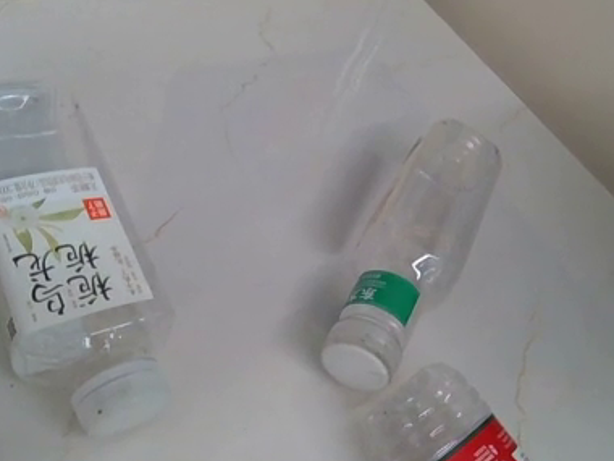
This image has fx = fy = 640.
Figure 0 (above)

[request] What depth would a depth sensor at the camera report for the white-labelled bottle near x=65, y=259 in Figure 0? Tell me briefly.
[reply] It's about 28 cm away.
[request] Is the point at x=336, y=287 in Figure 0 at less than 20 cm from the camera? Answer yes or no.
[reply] no
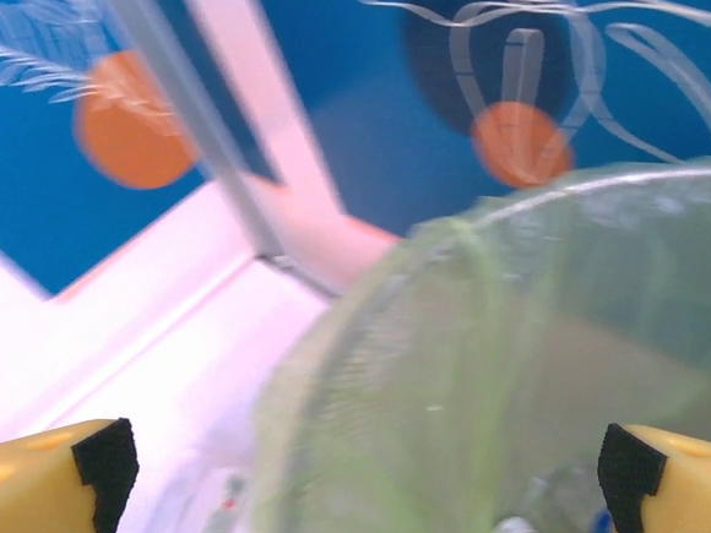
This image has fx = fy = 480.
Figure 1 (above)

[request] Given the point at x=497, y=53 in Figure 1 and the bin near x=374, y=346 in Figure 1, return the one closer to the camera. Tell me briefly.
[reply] The bin near x=374, y=346 in Figure 1 sits closer.
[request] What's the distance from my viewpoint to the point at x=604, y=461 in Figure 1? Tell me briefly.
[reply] Maybe 9 cm.
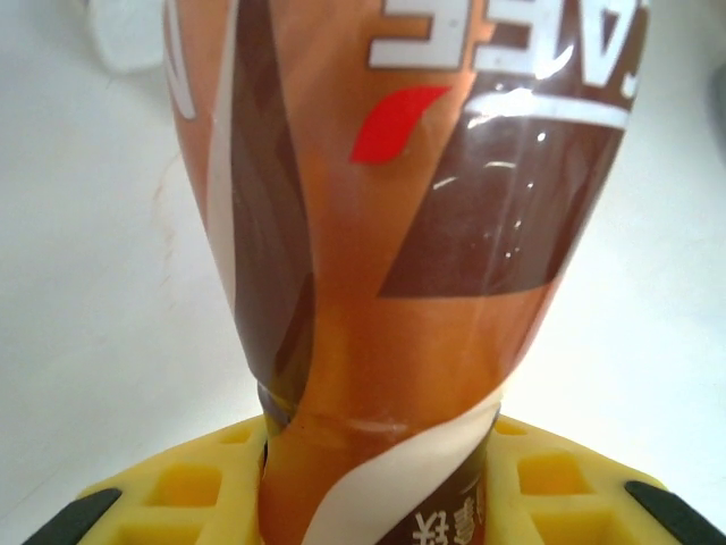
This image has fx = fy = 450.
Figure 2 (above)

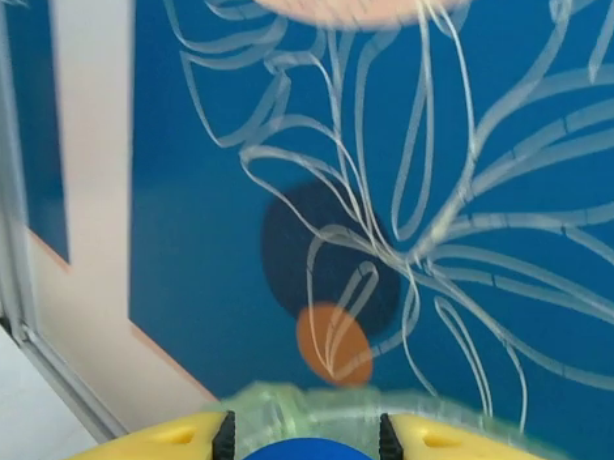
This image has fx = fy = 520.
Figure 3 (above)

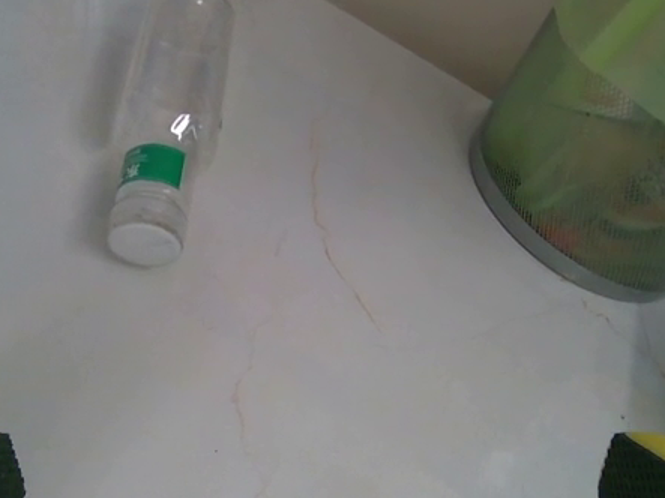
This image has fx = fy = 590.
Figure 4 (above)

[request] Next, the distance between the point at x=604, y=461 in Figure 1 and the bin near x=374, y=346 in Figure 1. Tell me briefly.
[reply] My estimate is 11 cm.
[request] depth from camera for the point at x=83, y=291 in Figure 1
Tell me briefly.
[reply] Somewhere near 61 cm.
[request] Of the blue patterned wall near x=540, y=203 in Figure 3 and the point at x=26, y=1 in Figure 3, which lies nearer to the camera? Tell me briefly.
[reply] That's the blue patterned wall near x=540, y=203 in Figure 3.
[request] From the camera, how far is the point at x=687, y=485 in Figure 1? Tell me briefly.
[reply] Estimated at 7 cm.
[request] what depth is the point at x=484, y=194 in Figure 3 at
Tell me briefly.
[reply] It's about 24 cm away.
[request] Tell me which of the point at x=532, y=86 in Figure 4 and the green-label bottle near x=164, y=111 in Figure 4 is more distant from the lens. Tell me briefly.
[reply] It's the point at x=532, y=86 in Figure 4.
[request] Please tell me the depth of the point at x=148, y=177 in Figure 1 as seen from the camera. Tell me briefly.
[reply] It's roughly 61 cm from the lens.
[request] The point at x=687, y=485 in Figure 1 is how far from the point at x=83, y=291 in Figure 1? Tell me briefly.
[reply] Looks like 67 cm.
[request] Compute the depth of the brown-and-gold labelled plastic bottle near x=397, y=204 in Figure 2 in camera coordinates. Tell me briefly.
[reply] About 5 cm from the camera.
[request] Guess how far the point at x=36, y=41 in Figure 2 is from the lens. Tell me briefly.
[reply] 19 cm, roughly.
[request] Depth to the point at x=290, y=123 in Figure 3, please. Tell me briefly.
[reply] Its depth is about 30 cm.
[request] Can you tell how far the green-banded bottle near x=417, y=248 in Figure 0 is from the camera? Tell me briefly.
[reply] The depth is 37 cm.
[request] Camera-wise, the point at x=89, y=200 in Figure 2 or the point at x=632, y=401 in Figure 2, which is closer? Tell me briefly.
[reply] The point at x=89, y=200 in Figure 2 is nearer the lens.
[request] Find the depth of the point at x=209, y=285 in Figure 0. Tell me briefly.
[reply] 36 cm, roughly.
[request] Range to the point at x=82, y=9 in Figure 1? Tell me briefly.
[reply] It's roughly 51 cm from the lens.
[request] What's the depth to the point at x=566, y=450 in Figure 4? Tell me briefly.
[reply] It's roughly 36 cm from the lens.
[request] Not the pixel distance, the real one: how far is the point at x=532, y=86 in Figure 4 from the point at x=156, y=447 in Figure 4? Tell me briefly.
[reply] Roughly 35 cm in a straight line.
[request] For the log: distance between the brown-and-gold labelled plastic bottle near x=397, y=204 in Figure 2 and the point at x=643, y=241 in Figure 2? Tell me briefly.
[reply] Around 30 cm, point to point.
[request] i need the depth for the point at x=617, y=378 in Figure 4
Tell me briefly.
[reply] It's 41 cm away.
